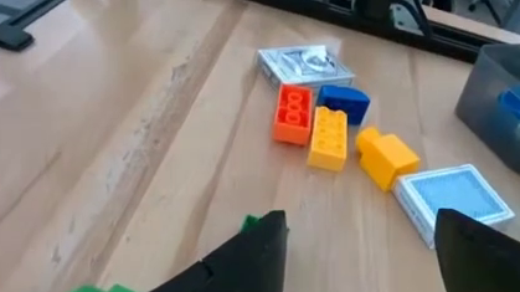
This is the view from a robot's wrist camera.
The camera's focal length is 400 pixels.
If a curtain were drawn across the photo starting from the left edge, would the blue-backed card deck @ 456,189 be hidden before the centre is?
Answer: no
Suppose the blue-backed card deck was accidentally set down in the red two-stud plastic brick @ 295,97's spot. To return it, should it go left or right in this view?
Answer: right
Suppose the right side of the image were blacked out. Would the small blue brick @ 341,98 be hidden?
Answer: yes
